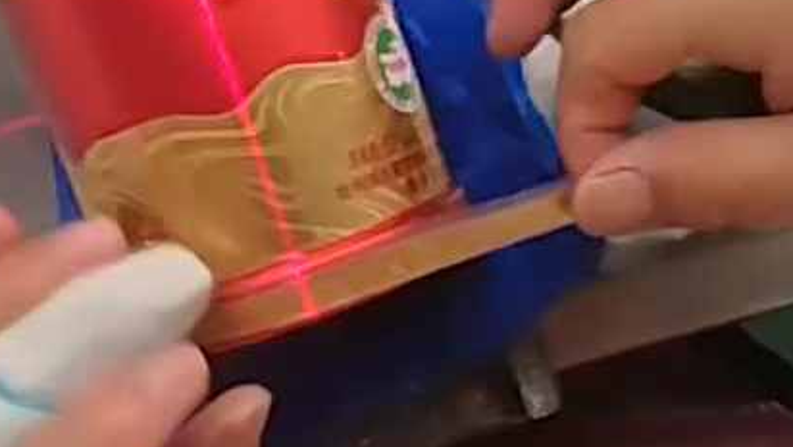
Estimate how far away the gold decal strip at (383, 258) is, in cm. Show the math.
Edges: (197, 325), (568, 205)
True size ≈ 8.4 cm
Apparent size = √((568 − 197)² + (325 − 205)²) = 390 px
Focal length ≈ 1110 px
Depth = focal length × true size ÷ apparent size = 1110 × 8.4 ÷ 390 = 23.9 cm
